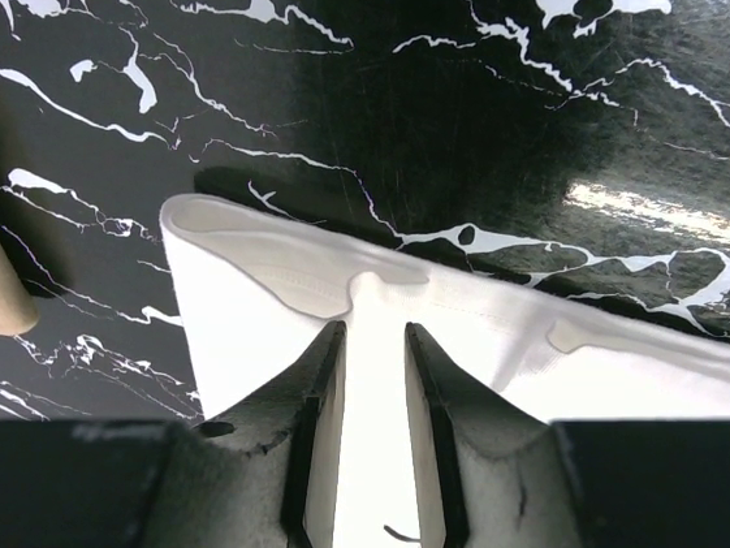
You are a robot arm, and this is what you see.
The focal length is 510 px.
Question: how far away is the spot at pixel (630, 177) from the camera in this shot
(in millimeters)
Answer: 124

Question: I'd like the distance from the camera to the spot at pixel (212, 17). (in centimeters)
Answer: 13.2

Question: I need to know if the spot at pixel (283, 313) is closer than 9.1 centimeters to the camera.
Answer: no

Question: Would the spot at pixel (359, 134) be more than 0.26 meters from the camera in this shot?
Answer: no

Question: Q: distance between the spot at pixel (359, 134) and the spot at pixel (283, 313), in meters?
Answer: 0.067

